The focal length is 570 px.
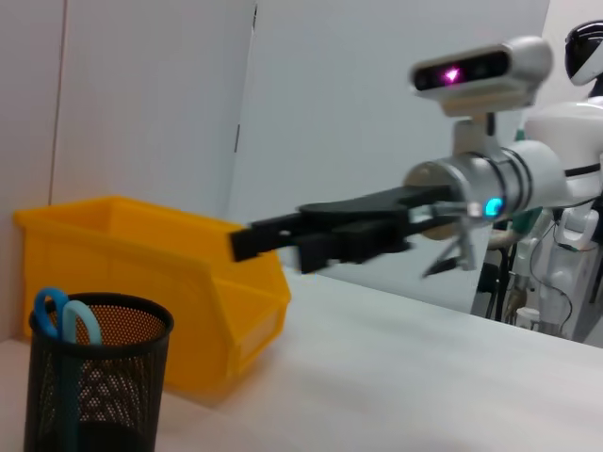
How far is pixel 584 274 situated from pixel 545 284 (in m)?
0.151

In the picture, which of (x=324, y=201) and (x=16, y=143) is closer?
(x=16, y=143)

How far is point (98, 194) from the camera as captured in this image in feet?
1.969

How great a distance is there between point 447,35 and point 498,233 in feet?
3.170

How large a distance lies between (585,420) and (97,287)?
18.65 inches

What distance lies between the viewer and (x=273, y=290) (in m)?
0.572

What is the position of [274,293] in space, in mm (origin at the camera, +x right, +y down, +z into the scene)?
(-20, 65, 572)

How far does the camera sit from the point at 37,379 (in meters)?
0.329

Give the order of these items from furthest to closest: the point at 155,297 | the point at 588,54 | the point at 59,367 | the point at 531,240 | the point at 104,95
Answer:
1. the point at 531,240
2. the point at 588,54
3. the point at 104,95
4. the point at 155,297
5. the point at 59,367

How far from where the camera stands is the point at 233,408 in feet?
1.545

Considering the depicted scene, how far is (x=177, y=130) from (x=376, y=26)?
318 millimetres

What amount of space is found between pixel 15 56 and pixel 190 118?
0.300m

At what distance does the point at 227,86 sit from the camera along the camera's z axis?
82.3 cm

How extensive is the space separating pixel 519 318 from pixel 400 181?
1.419 m

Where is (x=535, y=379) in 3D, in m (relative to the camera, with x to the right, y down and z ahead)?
(0.263, 0.166, 0.634)

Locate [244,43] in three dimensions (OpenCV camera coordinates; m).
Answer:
(-0.074, -0.271, 0.845)

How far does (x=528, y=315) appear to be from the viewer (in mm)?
1952

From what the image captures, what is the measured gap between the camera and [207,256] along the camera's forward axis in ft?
1.920

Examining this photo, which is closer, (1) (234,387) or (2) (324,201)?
(1) (234,387)

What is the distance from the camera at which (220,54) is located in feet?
2.576

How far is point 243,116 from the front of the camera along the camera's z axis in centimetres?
88.5

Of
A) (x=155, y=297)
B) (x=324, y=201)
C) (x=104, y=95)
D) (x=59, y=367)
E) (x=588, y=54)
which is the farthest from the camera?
(x=588, y=54)
